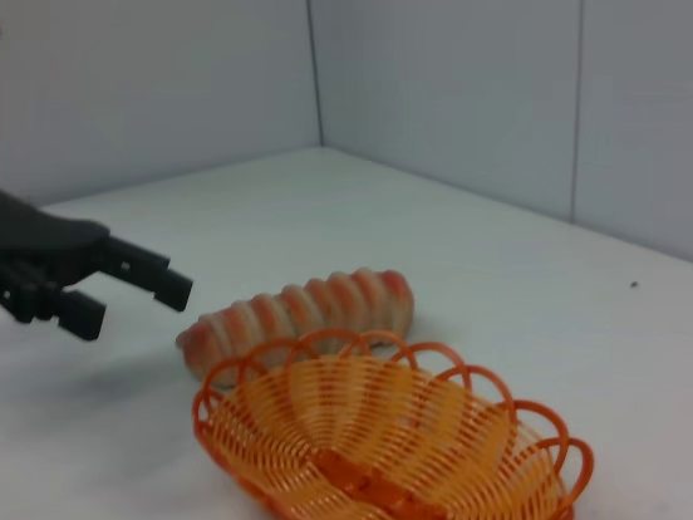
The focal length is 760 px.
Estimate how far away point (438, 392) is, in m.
0.36
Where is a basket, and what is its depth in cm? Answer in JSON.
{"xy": [492, 440], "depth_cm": 33.1}
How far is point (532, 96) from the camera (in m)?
0.63
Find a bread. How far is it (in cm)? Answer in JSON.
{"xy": [298, 315], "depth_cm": 43.1}
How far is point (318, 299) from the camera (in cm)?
44.4
